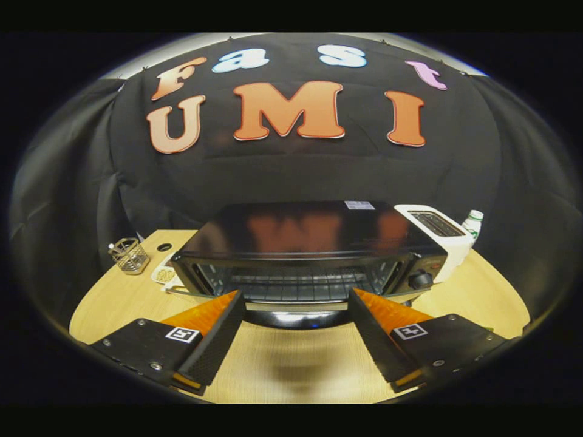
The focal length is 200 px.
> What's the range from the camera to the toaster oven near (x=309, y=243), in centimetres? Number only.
25.1
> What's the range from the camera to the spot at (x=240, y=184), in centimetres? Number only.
70.6
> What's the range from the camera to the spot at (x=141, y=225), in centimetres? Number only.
86.0
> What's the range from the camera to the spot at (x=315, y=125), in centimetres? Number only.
58.3
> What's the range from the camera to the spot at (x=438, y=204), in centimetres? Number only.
66.9
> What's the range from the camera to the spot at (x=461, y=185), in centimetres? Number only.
61.8
